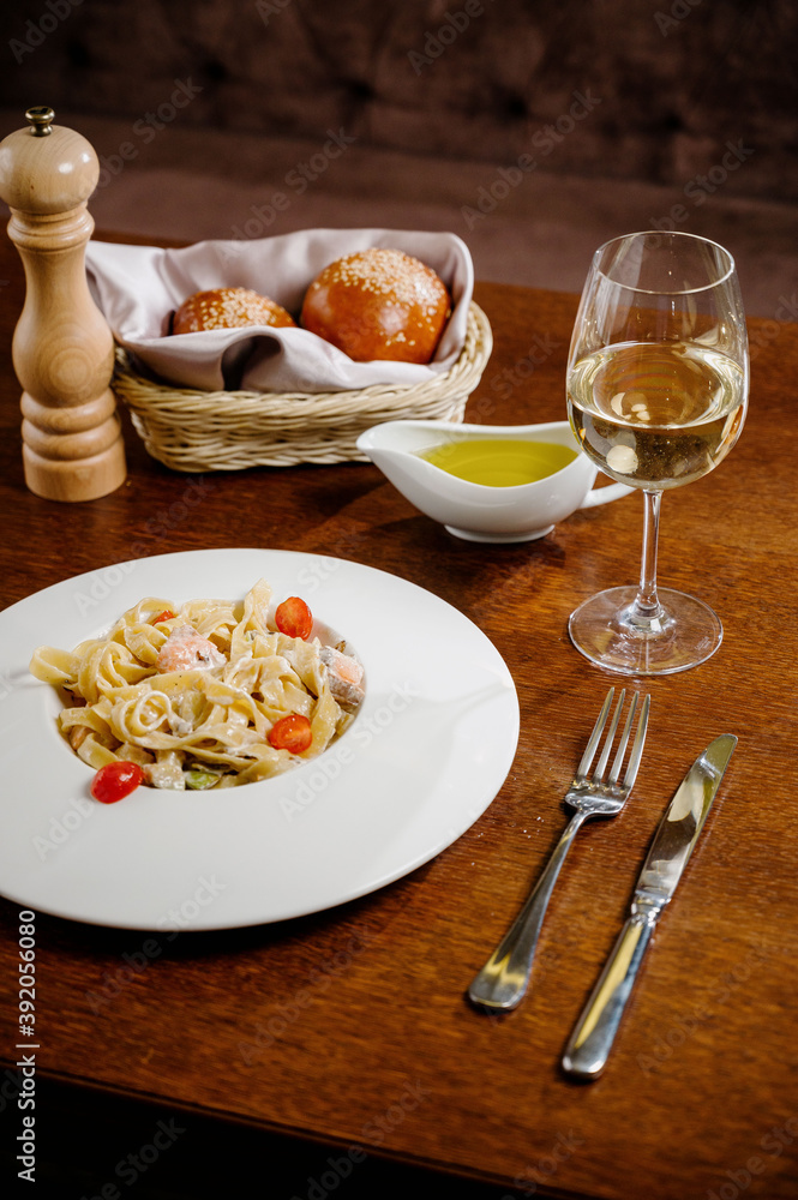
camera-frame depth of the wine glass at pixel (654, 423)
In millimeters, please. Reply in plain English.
The z-distance from the camera to the wine glass at pixel (654, 423) is 810 millimeters.
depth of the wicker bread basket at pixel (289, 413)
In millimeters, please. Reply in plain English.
The z-distance from the camera to the wicker bread basket at pixel (289, 413) is 986 millimeters.
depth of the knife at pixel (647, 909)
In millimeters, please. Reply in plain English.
The z-distance from the camera to the knife at pixel (647, 909) is 717 millimeters.
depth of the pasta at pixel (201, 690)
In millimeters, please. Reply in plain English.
The z-distance from the camera to the pasta at pixel (201, 690) is 791 millimeters.
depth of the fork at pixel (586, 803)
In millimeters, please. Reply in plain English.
The z-distance from the camera to the fork at pixel (586, 803) is 765 millimeters.
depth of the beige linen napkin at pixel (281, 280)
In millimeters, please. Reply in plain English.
The z-distance from the camera to the beige linen napkin at pixel (281, 280) is 1135 millimeters.
